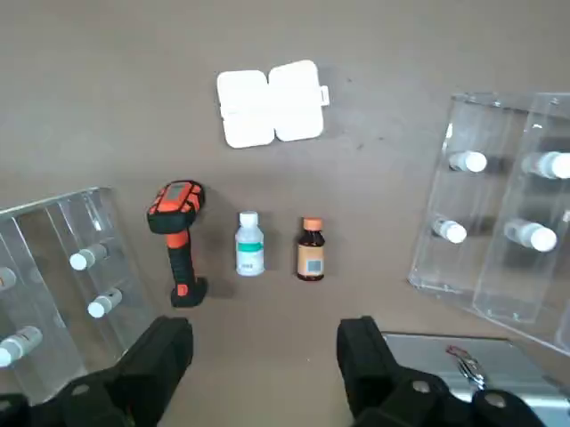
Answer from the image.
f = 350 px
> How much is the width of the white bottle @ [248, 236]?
about 4.2cm
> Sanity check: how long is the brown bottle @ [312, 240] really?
about 10.0cm
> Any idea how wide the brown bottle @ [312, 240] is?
about 4.0cm
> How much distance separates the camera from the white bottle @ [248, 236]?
about 54.2cm
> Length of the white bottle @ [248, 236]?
about 10.3cm
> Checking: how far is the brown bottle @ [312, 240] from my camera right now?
about 54.4cm
